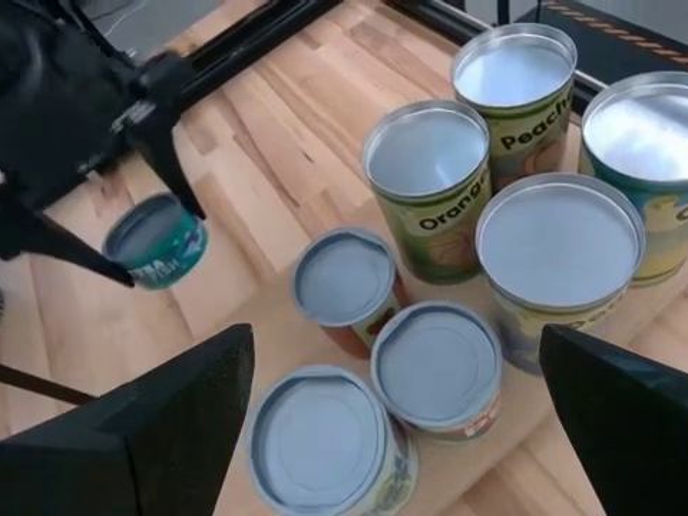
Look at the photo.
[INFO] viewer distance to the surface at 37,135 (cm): 24.2
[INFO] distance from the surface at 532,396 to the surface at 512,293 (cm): 10.0
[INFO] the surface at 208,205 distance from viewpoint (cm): 49.6
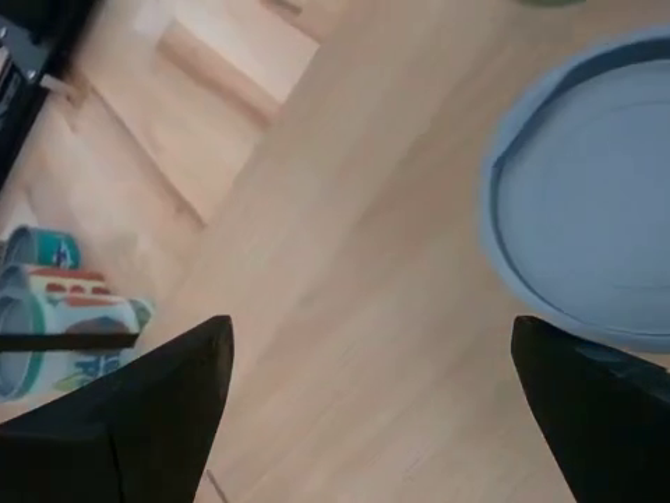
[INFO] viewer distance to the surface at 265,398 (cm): 20.0
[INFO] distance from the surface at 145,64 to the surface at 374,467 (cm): 35.3
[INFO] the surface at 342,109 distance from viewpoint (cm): 20.0
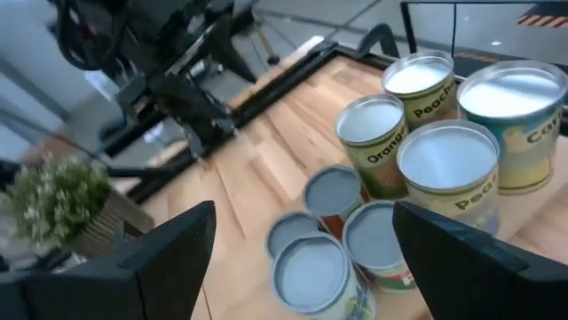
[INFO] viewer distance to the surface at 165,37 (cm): 31.5
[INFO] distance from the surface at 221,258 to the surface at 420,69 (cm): 33.2
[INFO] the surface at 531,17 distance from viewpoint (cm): 172.2
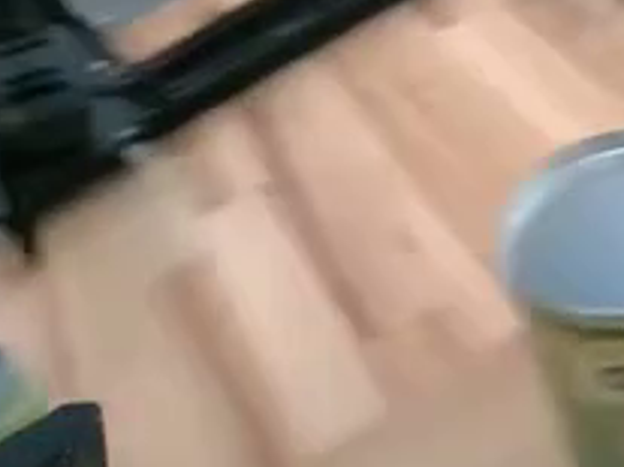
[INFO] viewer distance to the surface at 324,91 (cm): 62.0
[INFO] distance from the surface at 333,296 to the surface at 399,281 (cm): 3.5
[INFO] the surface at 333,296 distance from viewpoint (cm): 48.4
